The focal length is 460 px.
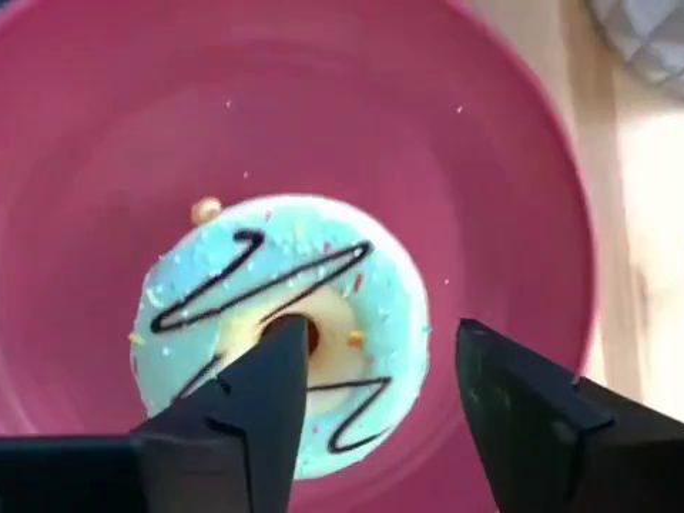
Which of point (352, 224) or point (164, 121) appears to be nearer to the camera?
point (352, 224)

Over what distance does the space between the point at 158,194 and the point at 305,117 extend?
0.048m

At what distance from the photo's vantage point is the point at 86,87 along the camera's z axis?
12.6 cm

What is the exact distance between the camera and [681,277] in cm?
18.5

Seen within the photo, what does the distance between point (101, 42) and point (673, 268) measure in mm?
215

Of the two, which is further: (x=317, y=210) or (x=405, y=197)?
(x=405, y=197)

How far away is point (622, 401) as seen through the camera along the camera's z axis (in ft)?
0.217

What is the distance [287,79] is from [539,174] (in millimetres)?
82

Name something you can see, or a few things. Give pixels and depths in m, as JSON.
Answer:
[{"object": "pink-red plate", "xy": [36, 214], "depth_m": 0.127}, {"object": "pale blue donut", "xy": [282, 317], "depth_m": 0.104}]

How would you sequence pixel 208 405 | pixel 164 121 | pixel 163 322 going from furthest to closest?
pixel 164 121
pixel 163 322
pixel 208 405

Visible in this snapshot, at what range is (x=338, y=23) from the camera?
0.134m

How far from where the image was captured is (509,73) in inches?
5.31

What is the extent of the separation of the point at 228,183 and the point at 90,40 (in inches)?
2.04

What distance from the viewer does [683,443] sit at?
0.044 m

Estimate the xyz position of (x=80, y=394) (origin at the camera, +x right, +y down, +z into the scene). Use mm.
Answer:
(-78, 41, 136)

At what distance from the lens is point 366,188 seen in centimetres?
14.4

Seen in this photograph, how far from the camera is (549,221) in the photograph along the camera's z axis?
14.8cm

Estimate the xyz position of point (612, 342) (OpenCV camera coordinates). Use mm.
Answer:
(107, 34, 183)
